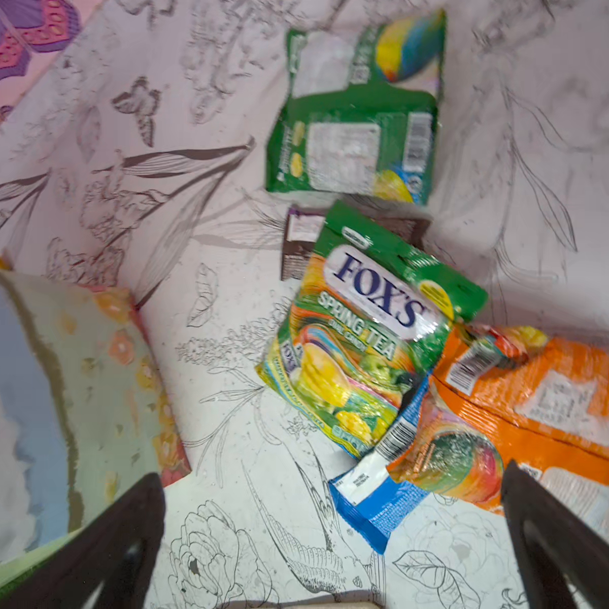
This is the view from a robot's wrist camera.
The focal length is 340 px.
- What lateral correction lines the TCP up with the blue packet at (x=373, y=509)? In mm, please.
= right: 34
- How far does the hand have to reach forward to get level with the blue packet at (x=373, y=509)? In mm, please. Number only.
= 104
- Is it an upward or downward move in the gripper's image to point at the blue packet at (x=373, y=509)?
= down
